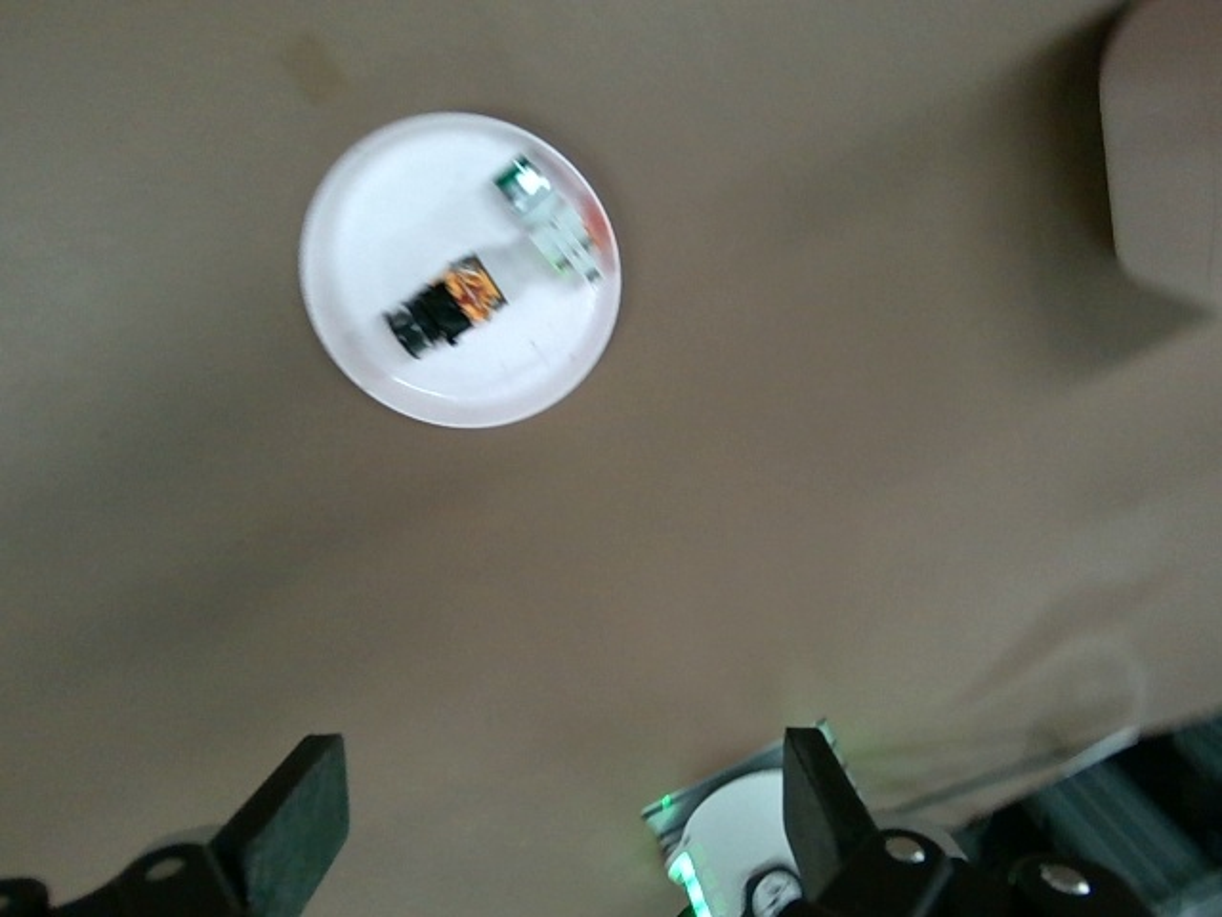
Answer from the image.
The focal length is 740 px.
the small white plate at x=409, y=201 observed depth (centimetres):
42.9
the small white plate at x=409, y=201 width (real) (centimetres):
18.8
